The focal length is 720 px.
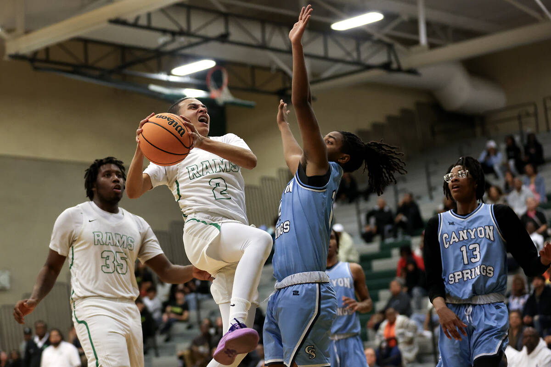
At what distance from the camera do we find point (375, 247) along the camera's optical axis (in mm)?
16922

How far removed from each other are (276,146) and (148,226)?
50.5 feet

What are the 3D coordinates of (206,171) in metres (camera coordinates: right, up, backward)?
(-0.47, 0.08, -4.86)

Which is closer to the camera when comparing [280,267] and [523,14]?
[280,267]

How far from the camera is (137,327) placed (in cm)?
546

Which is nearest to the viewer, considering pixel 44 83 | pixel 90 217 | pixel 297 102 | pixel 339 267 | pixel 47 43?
pixel 297 102

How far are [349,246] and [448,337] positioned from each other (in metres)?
9.34

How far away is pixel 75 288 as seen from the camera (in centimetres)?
547

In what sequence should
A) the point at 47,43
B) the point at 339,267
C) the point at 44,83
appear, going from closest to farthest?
the point at 339,267 < the point at 47,43 < the point at 44,83

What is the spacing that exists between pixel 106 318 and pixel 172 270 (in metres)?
0.76

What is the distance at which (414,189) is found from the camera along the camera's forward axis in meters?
20.8

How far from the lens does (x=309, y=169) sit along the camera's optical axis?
451 centimetres

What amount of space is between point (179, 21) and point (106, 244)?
38.7 ft

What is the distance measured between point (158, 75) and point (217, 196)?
1327cm

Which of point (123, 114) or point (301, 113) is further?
point (123, 114)

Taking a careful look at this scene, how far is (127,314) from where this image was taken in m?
5.45

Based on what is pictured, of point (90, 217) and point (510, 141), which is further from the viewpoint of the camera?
point (510, 141)

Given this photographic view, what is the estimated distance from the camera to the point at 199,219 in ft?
15.4

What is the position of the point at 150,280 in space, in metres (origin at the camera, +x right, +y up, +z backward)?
(-2.99, -2.34, -17.17)

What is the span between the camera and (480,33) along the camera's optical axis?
23.3m

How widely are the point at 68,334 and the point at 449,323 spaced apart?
14483mm

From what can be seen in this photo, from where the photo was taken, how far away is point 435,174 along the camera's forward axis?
21.7 m

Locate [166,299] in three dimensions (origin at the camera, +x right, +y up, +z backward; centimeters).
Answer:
(-262, -279, -1723)
